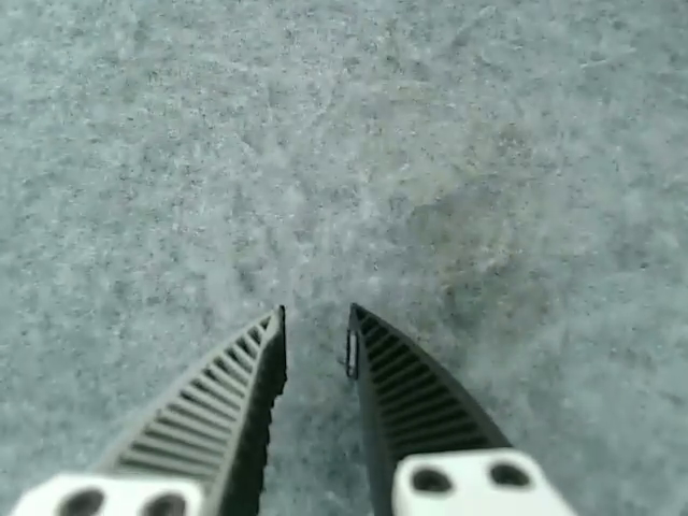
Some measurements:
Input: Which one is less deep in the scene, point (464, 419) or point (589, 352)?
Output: point (464, 419)
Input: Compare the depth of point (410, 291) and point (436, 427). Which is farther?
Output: point (410, 291)
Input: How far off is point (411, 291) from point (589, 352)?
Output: 5.8 centimeters
